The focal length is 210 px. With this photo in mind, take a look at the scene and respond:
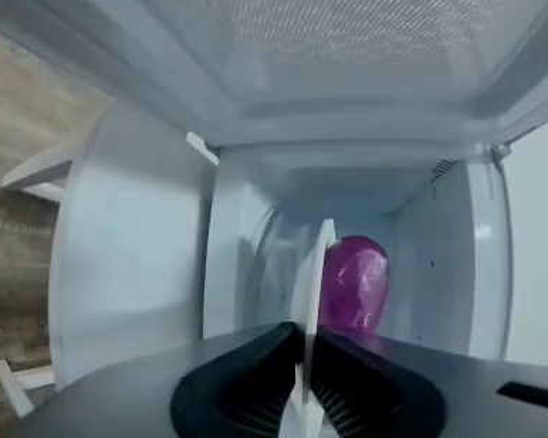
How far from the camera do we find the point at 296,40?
2.59 inches

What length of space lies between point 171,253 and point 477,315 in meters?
0.222

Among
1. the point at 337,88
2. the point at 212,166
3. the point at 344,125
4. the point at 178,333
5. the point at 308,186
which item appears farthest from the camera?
the point at 308,186

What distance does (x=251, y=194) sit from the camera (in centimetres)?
18.3

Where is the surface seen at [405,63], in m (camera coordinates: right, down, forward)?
(0.051, -0.064, 0.065)

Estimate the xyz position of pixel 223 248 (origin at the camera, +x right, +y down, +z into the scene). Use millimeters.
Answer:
(-40, 23, 168)

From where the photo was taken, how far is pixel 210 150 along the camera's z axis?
179mm

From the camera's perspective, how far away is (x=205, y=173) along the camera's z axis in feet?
0.592

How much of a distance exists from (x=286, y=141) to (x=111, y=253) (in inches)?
5.07

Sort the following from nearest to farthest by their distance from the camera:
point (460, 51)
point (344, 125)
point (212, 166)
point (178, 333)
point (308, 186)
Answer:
point (460, 51) → point (344, 125) → point (178, 333) → point (212, 166) → point (308, 186)

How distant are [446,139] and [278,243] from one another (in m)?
0.196

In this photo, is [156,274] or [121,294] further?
[156,274]

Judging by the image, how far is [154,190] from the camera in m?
0.132

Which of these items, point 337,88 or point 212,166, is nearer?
point 337,88

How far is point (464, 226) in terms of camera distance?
4.89 inches

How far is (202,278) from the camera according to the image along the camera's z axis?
17.5 cm

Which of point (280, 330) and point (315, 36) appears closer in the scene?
point (315, 36)

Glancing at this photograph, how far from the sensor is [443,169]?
146 mm

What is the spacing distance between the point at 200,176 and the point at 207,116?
2.52 inches

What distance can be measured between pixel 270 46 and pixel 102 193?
0.348 ft

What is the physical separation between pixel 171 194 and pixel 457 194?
0.218m

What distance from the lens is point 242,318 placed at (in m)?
0.160

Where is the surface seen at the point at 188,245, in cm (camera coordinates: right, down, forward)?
(-6.7, 2.1, 16.3)
